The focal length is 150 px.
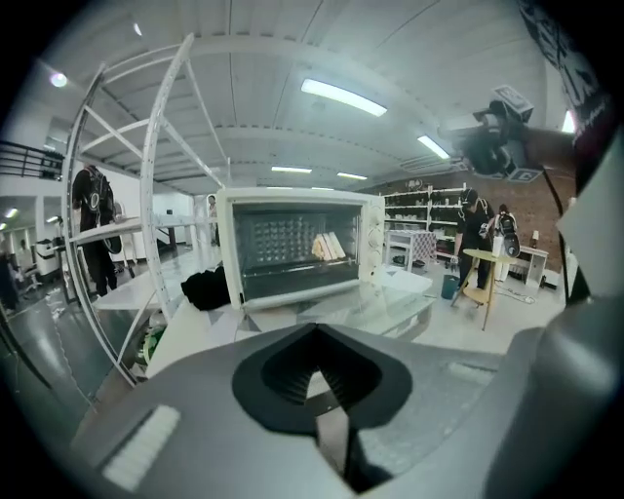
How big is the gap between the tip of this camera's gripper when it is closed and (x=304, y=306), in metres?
0.228

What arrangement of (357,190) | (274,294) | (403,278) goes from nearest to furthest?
(274,294)
(403,278)
(357,190)

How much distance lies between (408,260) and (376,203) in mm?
3182

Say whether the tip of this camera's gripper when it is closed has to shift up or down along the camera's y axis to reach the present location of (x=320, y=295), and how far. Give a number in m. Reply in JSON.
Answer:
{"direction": "down", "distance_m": 0.060}

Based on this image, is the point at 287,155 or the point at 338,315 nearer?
the point at 338,315

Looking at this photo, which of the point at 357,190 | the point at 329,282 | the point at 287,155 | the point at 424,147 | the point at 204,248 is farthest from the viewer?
the point at 357,190

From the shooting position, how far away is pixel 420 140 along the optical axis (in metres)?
1.967

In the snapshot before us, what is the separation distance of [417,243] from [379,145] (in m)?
2.695

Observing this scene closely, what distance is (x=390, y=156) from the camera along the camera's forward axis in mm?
3554

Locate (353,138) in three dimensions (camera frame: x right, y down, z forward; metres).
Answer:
(0.948, -2.621, 2.894)

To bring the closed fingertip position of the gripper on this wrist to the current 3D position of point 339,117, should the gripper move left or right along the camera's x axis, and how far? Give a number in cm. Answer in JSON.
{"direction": "right", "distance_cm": 48.5}

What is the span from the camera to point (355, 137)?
2842mm

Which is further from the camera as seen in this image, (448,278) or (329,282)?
(448,278)

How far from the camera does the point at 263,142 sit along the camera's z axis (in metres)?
2.963

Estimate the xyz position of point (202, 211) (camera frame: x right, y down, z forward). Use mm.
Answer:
(-1707, -588, 1907)

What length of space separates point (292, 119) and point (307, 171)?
2013 millimetres

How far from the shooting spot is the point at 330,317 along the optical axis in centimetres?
27.9

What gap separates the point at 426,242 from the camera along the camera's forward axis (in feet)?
7.328

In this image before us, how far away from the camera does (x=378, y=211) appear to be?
368 millimetres

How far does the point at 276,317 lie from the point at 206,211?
96.18 inches

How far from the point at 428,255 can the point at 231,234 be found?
3116 millimetres

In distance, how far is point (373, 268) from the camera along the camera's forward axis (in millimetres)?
406

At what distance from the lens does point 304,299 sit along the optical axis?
1.099ft

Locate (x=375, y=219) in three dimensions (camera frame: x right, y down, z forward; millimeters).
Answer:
(166, -80, 365)

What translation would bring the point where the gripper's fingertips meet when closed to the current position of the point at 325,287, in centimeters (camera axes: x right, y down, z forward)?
(2.3, 4.2, 25.9)

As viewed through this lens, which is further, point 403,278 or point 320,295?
point 403,278

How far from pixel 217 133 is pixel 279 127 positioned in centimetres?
125.9
